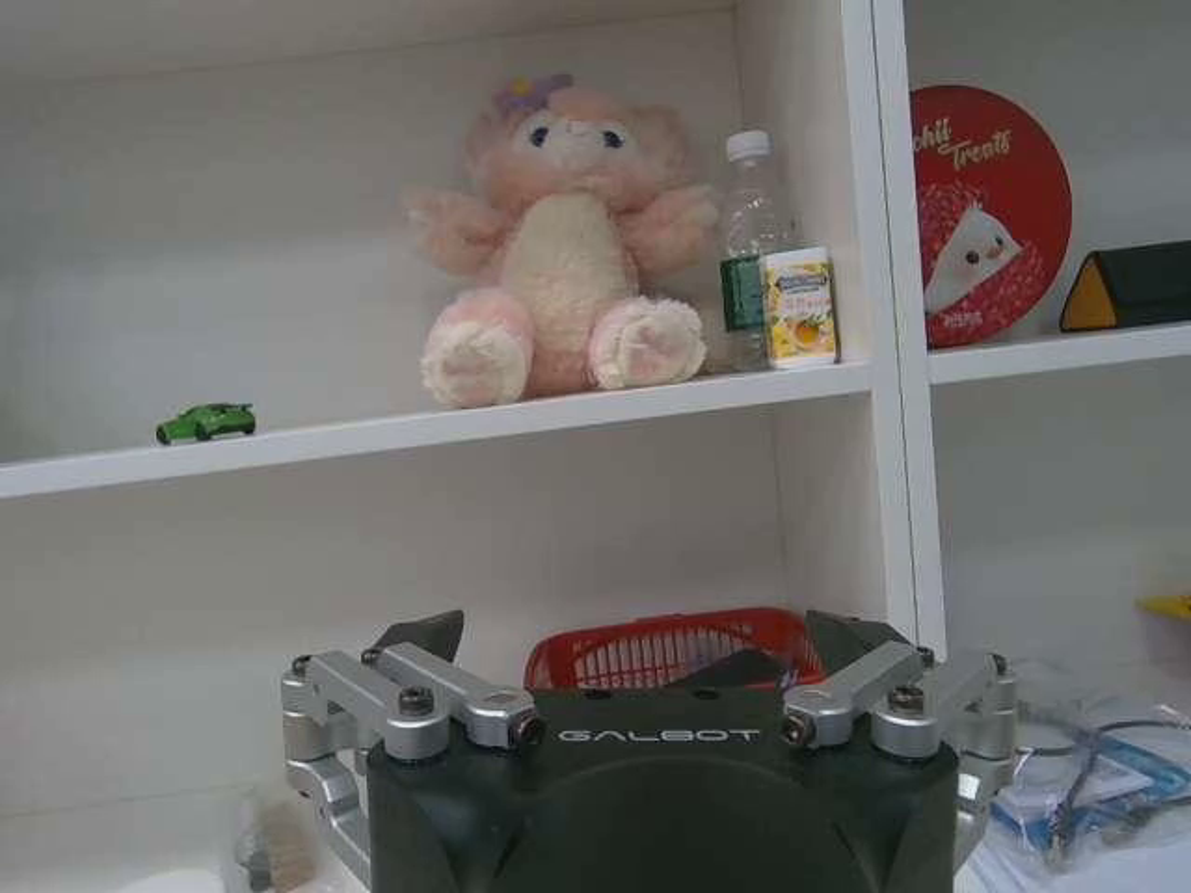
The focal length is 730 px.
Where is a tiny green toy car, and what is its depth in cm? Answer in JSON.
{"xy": [205, 423], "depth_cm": 49.5}
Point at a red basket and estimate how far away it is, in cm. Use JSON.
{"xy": [669, 653], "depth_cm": 70.9}
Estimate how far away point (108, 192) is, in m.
0.652
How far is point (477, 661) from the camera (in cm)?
71.3
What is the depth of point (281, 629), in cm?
70.2
